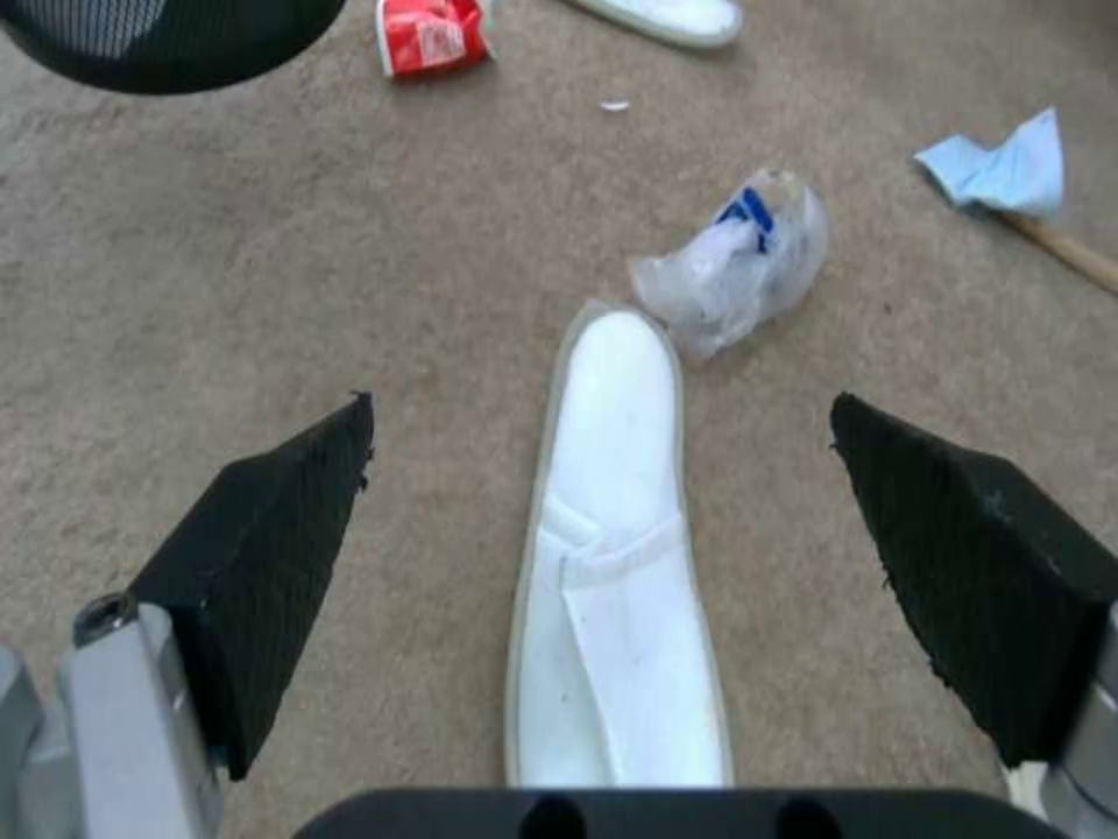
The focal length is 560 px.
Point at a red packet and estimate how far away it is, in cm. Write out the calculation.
Pixel: (425, 36)
Edges: (377, 38), (486, 38)
Size in pixels = 486 - 377 = 109 px
True size ≈ 9.1 cm
Depth = focal length * true size / size in pixels = 560 * 9.1 / 109 = 46.8 cm
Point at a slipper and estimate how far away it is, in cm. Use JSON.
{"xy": [611, 689], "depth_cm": 26.9}
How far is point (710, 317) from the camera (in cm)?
37.3
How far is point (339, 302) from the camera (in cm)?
38.4
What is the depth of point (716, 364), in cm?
40.3
